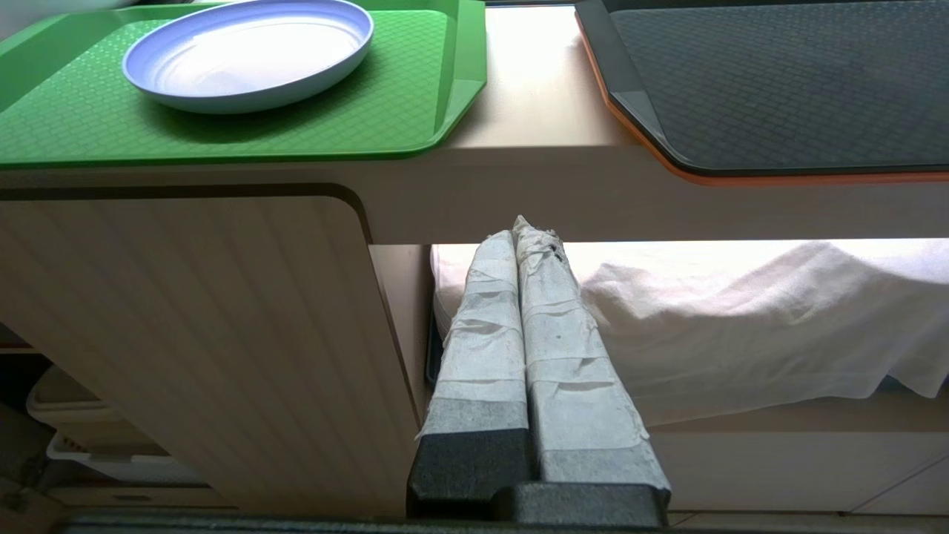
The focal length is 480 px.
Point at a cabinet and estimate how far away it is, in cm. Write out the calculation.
Pixel: (186, 334)
Edge pixels: (47, 356), (399, 356)
Size in pixels = 399 - 47 = 352 px
Physical size: about 39.5 cm
Depth = focal length * physical size / size in pixels = 480 * 39.5 / 352 = 53.9 cm
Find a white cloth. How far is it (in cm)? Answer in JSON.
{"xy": [741, 320], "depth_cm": 59.3}
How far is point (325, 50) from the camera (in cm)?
40.7
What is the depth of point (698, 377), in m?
0.674
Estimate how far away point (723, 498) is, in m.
0.892
